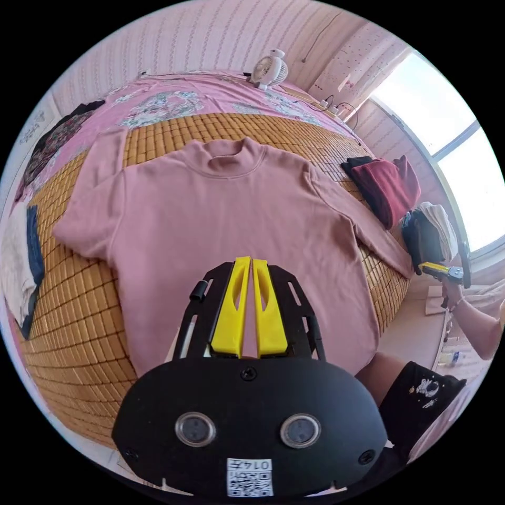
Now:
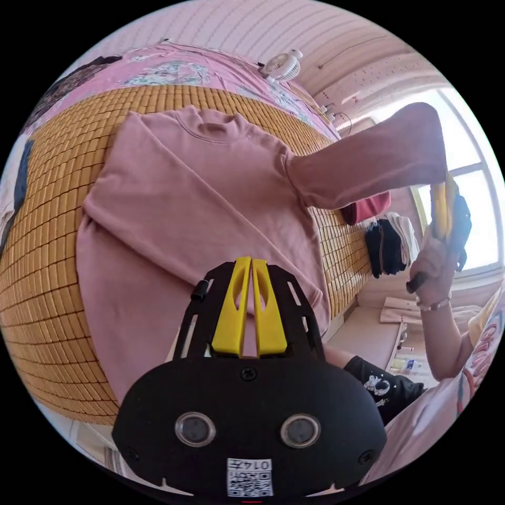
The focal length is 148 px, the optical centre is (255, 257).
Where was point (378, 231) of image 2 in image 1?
[414, 225]
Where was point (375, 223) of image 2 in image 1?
[409, 217]
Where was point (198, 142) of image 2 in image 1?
[213, 182]
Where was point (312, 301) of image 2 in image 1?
[362, 327]
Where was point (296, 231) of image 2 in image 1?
[338, 259]
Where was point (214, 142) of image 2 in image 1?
[231, 178]
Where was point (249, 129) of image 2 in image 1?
[263, 152]
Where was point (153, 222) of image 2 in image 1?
[190, 289]
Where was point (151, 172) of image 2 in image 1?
[172, 231]
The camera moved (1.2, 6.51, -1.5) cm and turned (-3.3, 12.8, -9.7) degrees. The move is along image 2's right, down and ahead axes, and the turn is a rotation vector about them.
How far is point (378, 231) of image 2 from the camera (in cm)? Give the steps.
Same point in image 1: (414, 225)
Lens distortion: too large to triangulate
Depth ≈ 53.5 cm
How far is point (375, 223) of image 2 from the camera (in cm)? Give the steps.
Same point in image 1: (409, 217)
Lens distortion: too large to triangulate
Depth ≈ 58.5 cm
